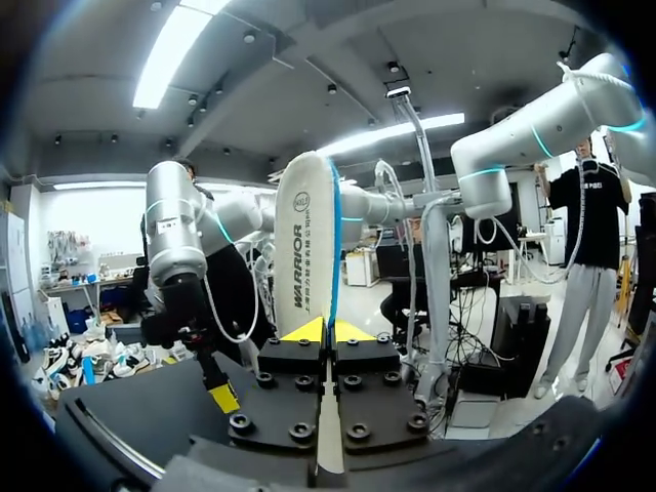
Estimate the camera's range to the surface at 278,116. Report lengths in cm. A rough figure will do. 352 centimeters
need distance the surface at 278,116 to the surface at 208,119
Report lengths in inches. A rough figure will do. 55 inches
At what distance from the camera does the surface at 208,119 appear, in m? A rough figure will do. 2.54 meters
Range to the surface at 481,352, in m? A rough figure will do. 0.89 meters
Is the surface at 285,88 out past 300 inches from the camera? no
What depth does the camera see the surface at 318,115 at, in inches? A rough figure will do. 145 inches
